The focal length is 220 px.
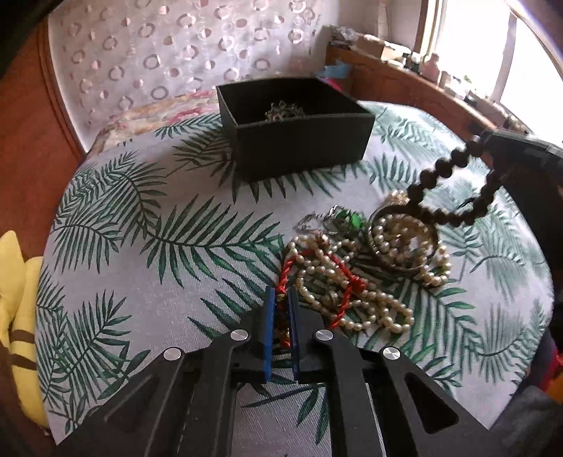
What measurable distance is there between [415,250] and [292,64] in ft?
7.009

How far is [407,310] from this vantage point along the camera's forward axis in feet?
0.400

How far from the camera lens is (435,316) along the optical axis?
0.122 meters

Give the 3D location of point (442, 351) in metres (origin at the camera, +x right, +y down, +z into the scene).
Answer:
(0.116, 0.080, 0.108)

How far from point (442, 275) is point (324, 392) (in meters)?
0.125

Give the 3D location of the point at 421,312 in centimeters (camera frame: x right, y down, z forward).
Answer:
(10.0, 5.2, 12.4)

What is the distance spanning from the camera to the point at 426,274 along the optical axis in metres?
0.135

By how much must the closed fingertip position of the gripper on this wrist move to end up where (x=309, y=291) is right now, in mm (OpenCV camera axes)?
(18, -2, 2)

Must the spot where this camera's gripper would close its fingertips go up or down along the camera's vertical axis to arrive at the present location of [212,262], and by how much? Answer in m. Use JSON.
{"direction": "up", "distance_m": 0.019}

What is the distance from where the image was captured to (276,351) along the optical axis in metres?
0.113

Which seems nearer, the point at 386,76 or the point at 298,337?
the point at 298,337

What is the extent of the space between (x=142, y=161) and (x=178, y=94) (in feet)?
6.044

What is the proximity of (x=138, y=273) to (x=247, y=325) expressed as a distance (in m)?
0.103

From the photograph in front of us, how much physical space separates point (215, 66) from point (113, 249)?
6.426 ft

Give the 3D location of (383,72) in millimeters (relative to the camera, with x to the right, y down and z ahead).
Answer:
(747, -1214, 1090)

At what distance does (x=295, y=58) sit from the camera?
1.468 metres

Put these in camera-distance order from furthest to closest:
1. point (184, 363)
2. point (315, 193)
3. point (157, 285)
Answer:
point (315, 193) → point (157, 285) → point (184, 363)

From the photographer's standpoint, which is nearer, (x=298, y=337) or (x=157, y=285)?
(x=298, y=337)

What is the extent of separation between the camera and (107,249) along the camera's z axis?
0.143 m

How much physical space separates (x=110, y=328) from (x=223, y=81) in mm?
2057

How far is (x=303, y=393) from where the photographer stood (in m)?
0.100

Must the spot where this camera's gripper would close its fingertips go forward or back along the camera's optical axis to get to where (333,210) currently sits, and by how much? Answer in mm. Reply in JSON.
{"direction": "forward", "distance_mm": 38}

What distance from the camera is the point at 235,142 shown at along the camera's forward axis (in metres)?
0.156

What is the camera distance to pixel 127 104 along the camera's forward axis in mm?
1250

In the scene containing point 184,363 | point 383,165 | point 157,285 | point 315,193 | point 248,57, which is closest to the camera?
point 184,363

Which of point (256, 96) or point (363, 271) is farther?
point (256, 96)

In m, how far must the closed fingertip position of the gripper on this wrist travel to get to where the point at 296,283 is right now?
0.013
